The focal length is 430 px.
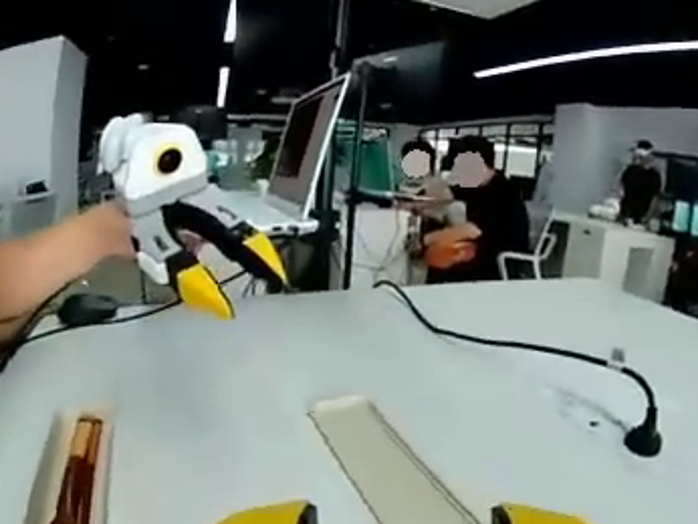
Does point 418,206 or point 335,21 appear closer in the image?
point 335,21

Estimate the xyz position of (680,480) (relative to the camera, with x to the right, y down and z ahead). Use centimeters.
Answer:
(26.9, 17.4, 23.3)

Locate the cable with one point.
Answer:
(533,347)

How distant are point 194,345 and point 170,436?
0.193 m

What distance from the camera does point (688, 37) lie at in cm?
248.7

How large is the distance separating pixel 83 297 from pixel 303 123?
50.6 centimetres

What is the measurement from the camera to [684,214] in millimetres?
2898

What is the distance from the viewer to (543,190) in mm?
5088

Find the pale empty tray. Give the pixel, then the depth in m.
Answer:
(408, 498), 0.250 m

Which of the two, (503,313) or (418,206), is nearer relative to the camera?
(503,313)

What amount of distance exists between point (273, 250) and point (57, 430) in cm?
25.4

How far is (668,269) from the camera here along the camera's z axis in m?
3.212

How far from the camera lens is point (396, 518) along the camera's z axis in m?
0.231

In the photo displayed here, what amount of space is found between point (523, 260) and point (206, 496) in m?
2.402

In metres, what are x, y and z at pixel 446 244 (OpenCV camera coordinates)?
(0.520, -0.097, 2.232)

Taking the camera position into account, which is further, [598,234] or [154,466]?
[598,234]

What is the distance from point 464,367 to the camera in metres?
0.461

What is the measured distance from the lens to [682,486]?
22.5 centimetres

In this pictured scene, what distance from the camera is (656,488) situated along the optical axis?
23.0cm
